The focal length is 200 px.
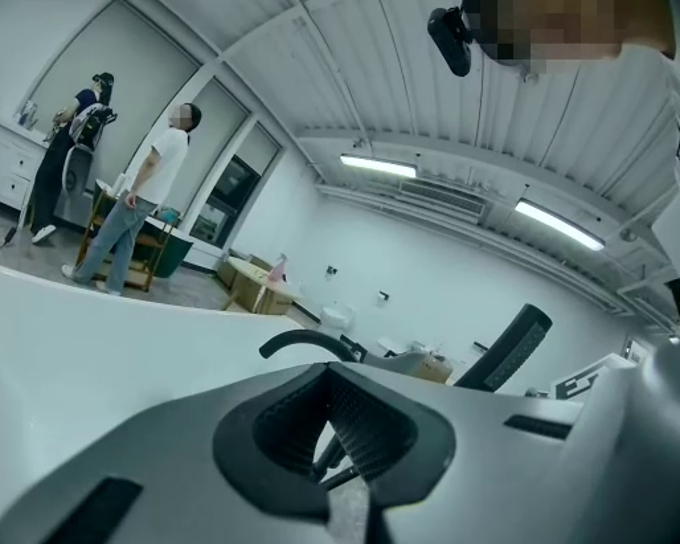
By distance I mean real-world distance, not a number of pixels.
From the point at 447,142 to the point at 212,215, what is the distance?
3247 mm

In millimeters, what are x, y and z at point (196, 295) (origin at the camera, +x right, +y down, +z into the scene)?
(-1599, 273, 1904)

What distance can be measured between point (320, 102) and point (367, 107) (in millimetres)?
642

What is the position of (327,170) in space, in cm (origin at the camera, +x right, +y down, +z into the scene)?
(-22.5, -202.2, 369.1)

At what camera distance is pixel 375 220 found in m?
3.674

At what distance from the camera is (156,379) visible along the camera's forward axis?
503mm

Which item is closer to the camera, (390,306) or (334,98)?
(334,98)

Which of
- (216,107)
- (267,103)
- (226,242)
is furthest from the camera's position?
(226,242)

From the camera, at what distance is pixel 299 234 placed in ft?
13.294

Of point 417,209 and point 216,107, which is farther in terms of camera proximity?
point 417,209

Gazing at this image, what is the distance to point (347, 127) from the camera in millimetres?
2397

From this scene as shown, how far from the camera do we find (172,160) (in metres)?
0.940

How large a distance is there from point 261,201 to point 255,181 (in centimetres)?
36.8

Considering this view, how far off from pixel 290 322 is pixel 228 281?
1.934 meters

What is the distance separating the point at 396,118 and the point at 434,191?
110.4cm

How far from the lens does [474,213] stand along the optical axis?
239.2 centimetres

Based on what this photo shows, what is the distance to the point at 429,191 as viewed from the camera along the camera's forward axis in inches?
102.38

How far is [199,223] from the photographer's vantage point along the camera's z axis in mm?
2464

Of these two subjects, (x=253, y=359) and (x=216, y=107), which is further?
(x=216, y=107)

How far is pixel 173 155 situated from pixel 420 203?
3.003 metres

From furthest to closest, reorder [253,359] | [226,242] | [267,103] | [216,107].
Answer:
1. [226,242]
2. [267,103]
3. [216,107]
4. [253,359]

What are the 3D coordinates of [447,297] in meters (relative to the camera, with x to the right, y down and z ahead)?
(1.679, 0.390, 2.933)

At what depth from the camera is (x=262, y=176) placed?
2978mm
